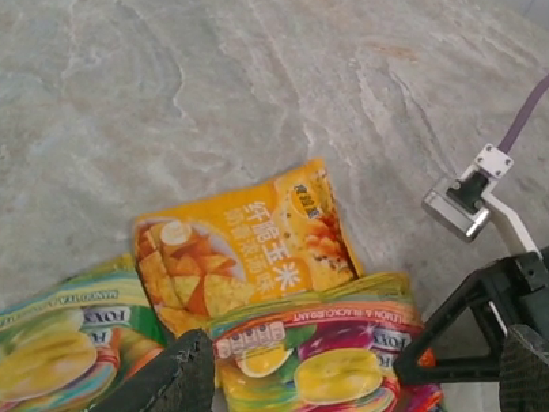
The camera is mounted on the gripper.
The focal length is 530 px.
Looking from the camera, should the label 'the colourful packet near (226, 252) is on the right of the green packet near (6, 381)' be rejected?

no

To make the centring error on the green packet near (6, 381) worse, should the camera be rotated left or right?

right

